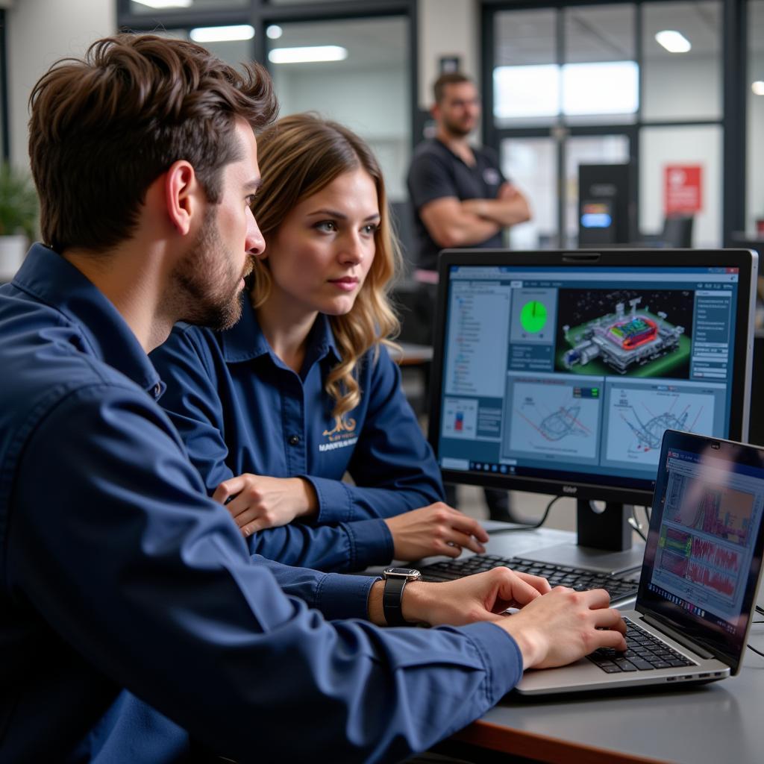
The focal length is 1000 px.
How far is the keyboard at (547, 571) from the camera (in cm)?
139.9
